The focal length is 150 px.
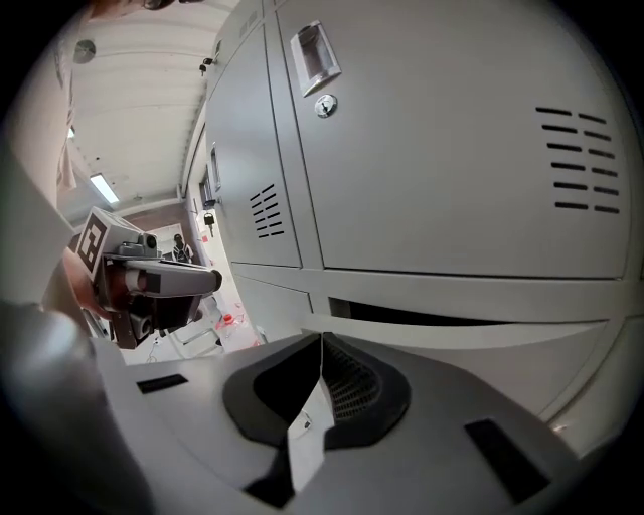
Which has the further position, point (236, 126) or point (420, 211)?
point (236, 126)

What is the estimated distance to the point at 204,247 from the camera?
117.7 centimetres

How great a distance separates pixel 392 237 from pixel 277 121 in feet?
0.56

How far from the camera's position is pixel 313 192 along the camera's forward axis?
13.1 cm

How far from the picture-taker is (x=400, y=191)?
0.09 meters

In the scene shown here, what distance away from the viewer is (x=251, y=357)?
0.07m

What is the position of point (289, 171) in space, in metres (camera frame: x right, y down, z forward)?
(-0.034, -0.089, 0.142)

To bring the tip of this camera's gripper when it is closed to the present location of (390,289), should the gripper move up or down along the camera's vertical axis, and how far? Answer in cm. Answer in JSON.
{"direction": "up", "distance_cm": 2.9}

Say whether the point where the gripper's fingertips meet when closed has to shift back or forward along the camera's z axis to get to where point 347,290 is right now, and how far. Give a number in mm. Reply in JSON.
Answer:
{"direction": "forward", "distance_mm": 34}

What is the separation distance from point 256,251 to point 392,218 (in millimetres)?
209

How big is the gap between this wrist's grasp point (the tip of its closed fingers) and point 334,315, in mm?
65

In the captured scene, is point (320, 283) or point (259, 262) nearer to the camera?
point (320, 283)

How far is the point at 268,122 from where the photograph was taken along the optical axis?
0.14 metres

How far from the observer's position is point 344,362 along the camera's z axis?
0.257ft

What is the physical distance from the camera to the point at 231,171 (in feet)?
0.72

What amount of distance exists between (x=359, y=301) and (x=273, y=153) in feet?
0.60

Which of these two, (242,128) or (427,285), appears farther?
(242,128)

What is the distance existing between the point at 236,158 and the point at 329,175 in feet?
0.62

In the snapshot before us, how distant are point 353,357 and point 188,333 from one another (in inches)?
101.40

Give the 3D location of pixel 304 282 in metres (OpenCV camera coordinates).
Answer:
(-0.022, 0.029, 0.177)

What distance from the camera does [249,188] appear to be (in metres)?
0.20

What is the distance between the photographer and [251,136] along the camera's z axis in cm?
16.3

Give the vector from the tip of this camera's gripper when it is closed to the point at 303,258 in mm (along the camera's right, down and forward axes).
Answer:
(-15, -53, 60)

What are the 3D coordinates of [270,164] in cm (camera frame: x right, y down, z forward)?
(-6.1, -10.9, 15.5)

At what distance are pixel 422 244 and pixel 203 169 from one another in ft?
12.41

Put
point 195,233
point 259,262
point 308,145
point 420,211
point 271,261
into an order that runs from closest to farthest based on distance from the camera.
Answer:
point 420,211 < point 308,145 < point 271,261 < point 259,262 < point 195,233

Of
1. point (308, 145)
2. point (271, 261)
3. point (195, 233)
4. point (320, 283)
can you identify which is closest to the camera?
point (308, 145)
